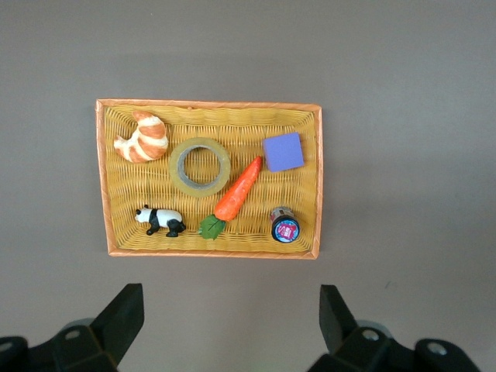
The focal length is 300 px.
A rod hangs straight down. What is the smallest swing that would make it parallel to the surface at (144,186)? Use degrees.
approximately 84°
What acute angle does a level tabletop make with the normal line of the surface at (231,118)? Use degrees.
approximately 27°
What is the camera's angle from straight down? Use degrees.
approximately 8°
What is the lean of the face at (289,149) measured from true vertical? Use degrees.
approximately 89°
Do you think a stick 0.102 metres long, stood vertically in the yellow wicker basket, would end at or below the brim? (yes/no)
no
